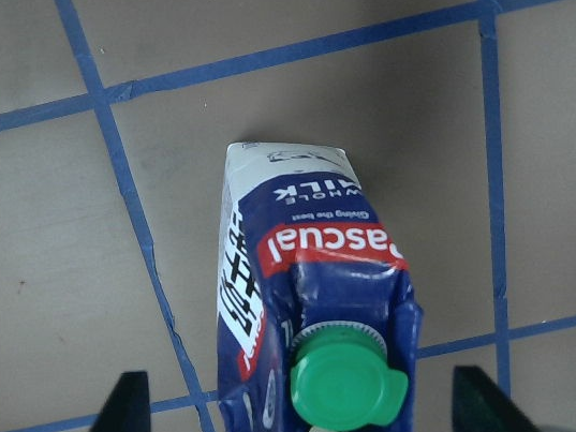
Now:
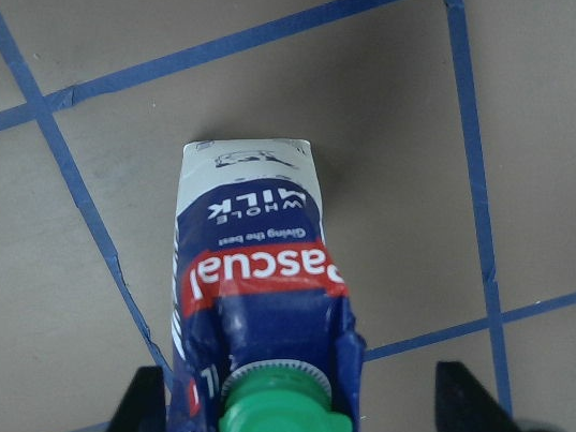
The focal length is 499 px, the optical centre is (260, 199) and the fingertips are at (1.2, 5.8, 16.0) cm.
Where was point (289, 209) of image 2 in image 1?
[351, 195]
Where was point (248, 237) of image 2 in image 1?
[318, 215]
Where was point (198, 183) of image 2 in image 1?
[256, 174]
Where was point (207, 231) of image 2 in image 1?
[278, 209]
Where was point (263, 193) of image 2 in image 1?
[324, 182]
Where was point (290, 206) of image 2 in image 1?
[352, 193]
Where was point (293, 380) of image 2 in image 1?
[358, 338]
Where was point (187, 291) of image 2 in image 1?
[266, 255]
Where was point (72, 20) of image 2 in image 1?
[140, 21]
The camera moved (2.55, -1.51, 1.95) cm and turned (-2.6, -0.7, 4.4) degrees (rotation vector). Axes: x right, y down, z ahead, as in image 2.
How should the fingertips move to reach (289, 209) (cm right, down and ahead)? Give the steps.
Same point in image 1: (351, 195)
Lens distortion: small
With the camera's turn undone = (351, 195) rotated by (2.6, 0.7, -4.4) degrees = (356, 165)
Shift in x = 356 − 289 = 67 px
Pixels from centre = 356 − 260 = 96 px
Depth = (focal length × move right − pixels from centre × move ahead) / shift = (499 × 2.55 − 96 × 1.95) / 67 = (1272.45 − 187.2) / 67 = 1085.25 / 67 = 16.2 cm
Right of the camera = (x − centre x) × depth / focal length = (289 − 260) × 16.2 / 499 = 0.9 cm
Down from the camera = (y − centre y) × depth / focal length = (209 − 199) × 16.2 / 499 = 0.3 cm
From the fingertips = (right, down, depth) − fingertips = (0.9, 0.3, 16.2) − (1.2, 5.8, 16.0) = (-0.3, -5.5, 0.2) cm
Between the fingers? no
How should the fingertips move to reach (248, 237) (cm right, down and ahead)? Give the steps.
Same point in image 1: (318, 215)
Lens distortion: small
With the camera's turn undone = (318, 215) rotated by (2.6, 0.7, -4.4) degrees = (324, 188)
Shift in x = 324 − 248 = 76 px
Pixels from centre = 324 − 260 = 64 px
Depth = (focal length × move right − pixels from centre × move ahead) / shift = (499 × 2.55 − 64 × 1.95) / 76 = (1272.45 − 124.8) / 76 = 1147.65 / 76 = 15.1 cm
Right of the camera = (x − centre x) × depth / focal length = (248 − 260) × 15.1 / 499 = -0.4 cm
Down from the camera = (y − centre y) × depth / focal length = (237 − 199) × 15.1 / 499 = 1.1 cm
From the fingertips = (right, down, depth) − fingertips = (-0.4, 1.1, 15.1) − (1.2, 5.8, 16.0) = (-1.6, -4.7, -0.9) cm
Between the fingers? no
